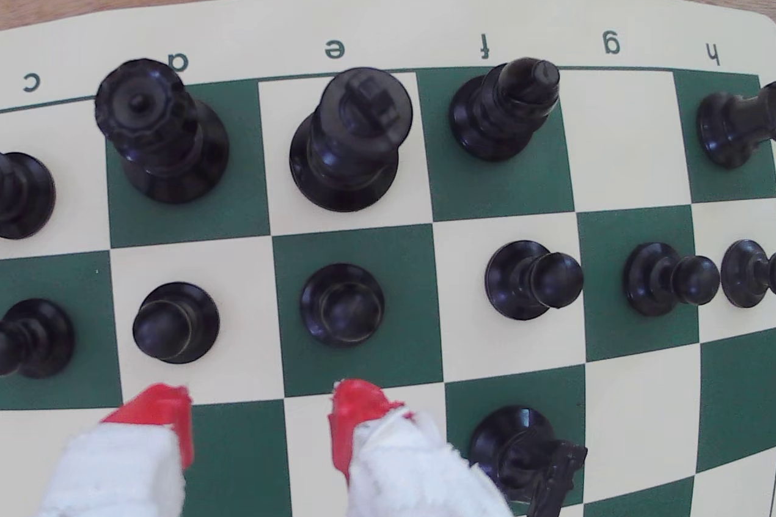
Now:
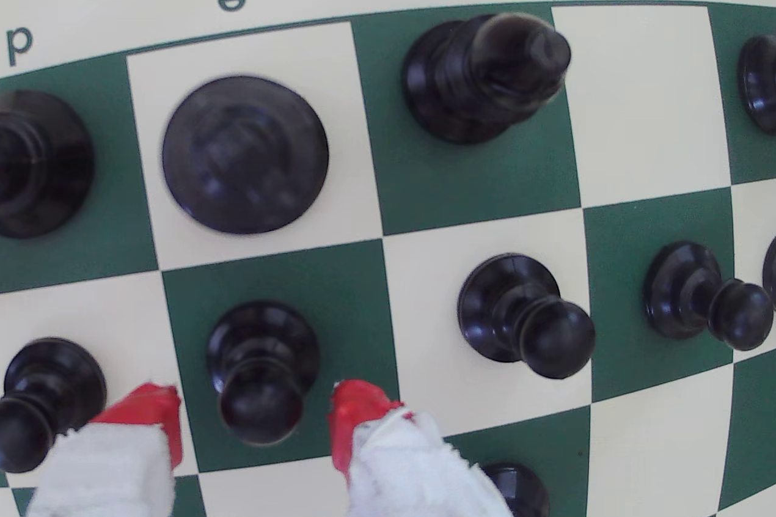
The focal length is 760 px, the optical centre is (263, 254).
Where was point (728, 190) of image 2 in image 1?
[688, 207]
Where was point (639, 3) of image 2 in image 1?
[620, 69]
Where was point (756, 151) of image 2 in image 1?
[711, 180]
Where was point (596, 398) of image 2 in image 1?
[589, 358]
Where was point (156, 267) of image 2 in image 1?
[268, 233]
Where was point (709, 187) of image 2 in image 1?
[674, 203]
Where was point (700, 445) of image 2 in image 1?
[676, 410]
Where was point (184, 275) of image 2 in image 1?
[289, 240]
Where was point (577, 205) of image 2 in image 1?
[572, 210]
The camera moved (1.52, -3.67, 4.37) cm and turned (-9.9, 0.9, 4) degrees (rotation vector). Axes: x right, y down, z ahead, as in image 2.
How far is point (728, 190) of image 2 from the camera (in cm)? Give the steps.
Same point in image 1: (688, 207)
Lens distortion: too large to triangulate
Depth ≈ 12.4 cm
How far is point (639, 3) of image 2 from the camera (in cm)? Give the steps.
Same point in image 1: (620, 69)
Lens distortion: too large to triangulate
Depth ≈ 11.9 cm
